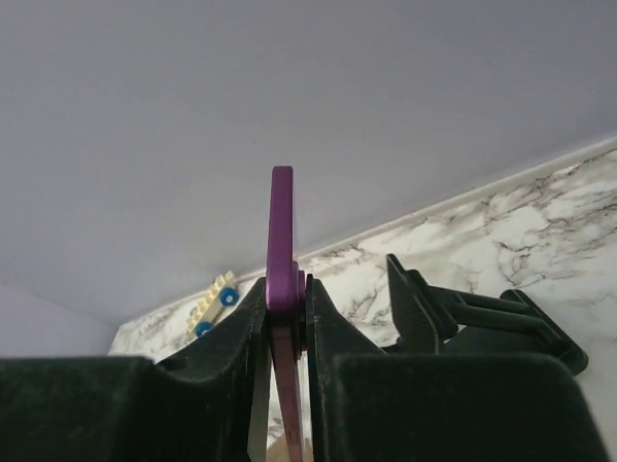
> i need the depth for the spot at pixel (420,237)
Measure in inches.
16.0
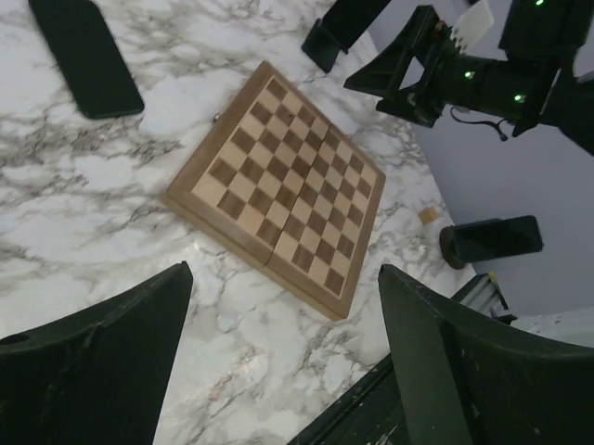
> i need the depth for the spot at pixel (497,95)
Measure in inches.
14.9
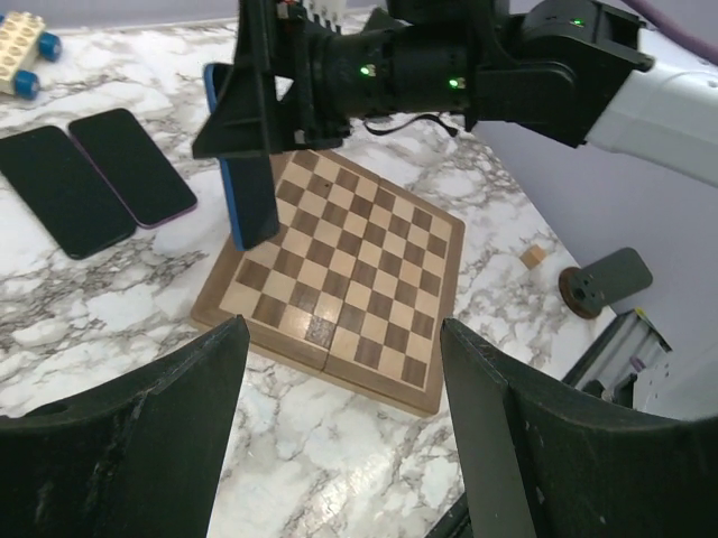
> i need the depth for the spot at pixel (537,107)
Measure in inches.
9.8
